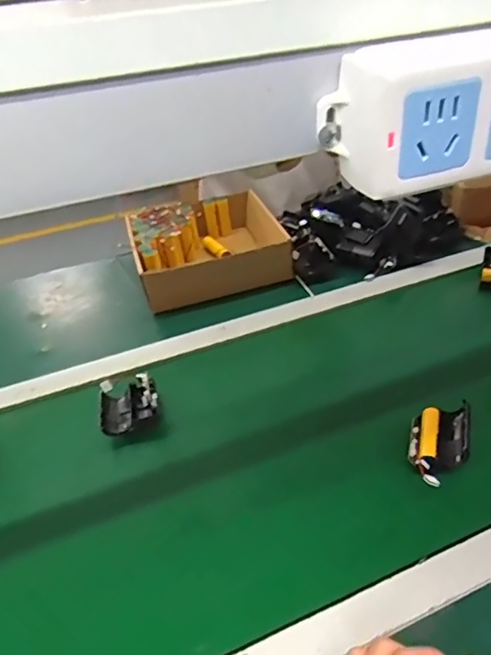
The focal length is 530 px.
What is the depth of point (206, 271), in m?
0.875
